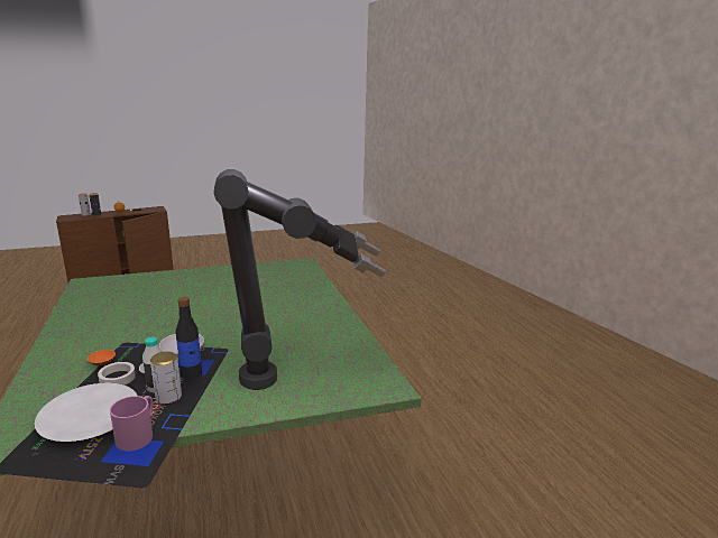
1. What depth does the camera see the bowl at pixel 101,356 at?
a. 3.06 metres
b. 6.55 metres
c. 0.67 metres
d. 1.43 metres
d.
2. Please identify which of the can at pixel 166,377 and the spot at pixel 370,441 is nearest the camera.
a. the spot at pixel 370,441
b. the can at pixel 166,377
b.
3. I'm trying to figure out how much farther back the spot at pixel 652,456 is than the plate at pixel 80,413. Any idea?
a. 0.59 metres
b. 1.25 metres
b.
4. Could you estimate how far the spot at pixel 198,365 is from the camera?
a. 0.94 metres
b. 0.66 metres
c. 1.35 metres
c.
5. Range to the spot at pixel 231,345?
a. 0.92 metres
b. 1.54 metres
b.
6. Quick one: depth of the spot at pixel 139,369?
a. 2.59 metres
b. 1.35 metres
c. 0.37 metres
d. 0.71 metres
b.
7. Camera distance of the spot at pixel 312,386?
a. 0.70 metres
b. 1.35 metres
b.
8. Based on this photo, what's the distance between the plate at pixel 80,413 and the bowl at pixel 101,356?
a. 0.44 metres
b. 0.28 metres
b.
